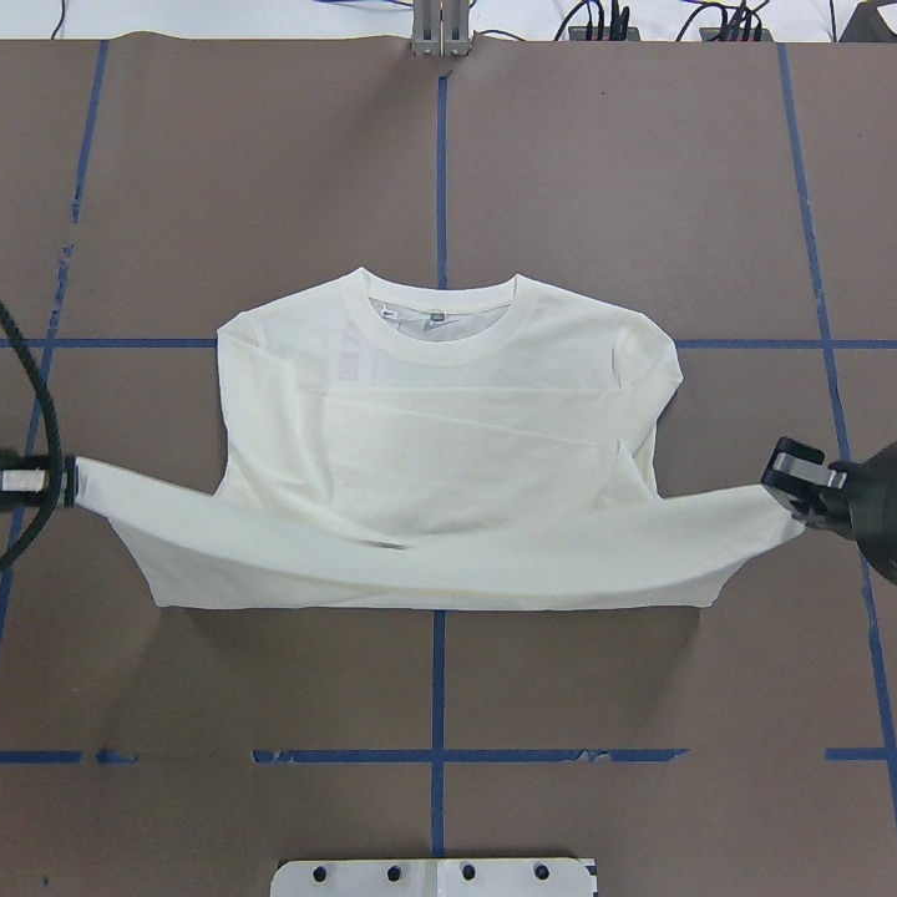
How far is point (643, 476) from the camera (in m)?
0.828
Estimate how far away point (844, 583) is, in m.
0.817
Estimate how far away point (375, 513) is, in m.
0.823
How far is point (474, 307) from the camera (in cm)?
90.7
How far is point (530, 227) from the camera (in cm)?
94.6
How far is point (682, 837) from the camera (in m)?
0.734
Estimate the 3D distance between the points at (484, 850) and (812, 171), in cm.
79.0
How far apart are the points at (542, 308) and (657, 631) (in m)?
0.344
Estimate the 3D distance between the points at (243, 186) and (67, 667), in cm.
53.5
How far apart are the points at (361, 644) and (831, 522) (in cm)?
46.0
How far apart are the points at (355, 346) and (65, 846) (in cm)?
51.7
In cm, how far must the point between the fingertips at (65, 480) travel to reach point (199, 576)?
19.1
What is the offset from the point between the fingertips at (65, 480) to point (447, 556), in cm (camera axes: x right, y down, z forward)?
23.2, 6.0, 11.0
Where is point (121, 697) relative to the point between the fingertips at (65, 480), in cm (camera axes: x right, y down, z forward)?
-5.7, 20.0, 23.4
